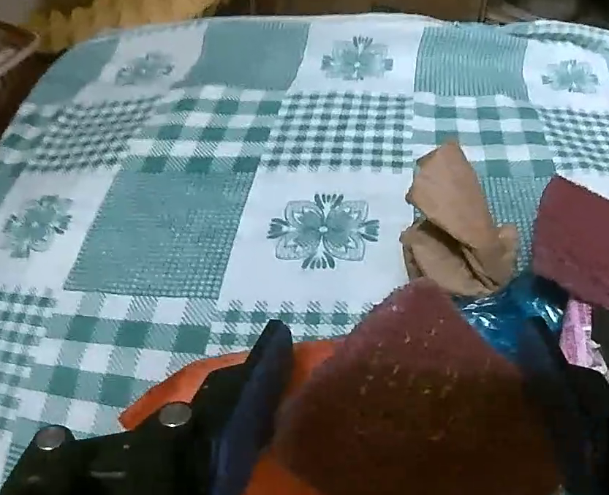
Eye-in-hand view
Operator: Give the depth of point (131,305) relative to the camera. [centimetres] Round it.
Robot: Close to 18 centimetres.
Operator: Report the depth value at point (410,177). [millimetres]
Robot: The depth is 218 millimetres.
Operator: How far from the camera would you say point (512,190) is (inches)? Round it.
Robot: I'd say 8 inches.
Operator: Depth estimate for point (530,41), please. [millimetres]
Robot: Its depth is about 286 millimetres.
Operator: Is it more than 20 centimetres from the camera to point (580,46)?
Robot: yes
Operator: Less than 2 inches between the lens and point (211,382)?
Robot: no
